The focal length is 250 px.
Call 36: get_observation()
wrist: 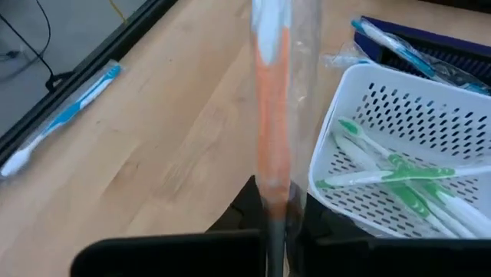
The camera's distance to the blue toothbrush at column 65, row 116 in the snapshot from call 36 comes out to 0.299 m.
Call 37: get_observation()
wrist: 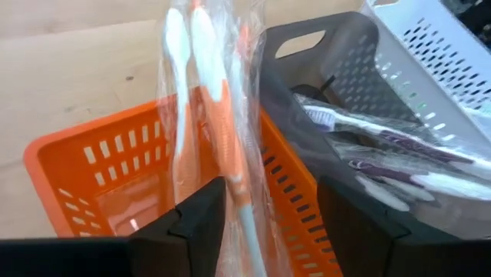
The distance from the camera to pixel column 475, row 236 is 0.173 m.
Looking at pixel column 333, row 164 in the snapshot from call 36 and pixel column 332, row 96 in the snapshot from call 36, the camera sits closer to pixel column 333, row 164 in the snapshot from call 36.
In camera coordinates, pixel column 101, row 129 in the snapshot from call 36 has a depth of 0.301 m.
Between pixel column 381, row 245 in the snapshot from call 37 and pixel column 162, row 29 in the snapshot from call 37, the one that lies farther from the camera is pixel column 162, row 29 in the snapshot from call 37.
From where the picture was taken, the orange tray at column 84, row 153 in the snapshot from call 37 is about 0.117 m away.
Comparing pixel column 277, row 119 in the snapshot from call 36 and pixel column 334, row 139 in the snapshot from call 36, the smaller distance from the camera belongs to pixel column 277, row 119 in the snapshot from call 36.
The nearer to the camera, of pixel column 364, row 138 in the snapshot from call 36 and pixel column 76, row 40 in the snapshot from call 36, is pixel column 364, row 138 in the snapshot from call 36.
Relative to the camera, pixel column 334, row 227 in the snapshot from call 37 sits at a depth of 0.089 m.
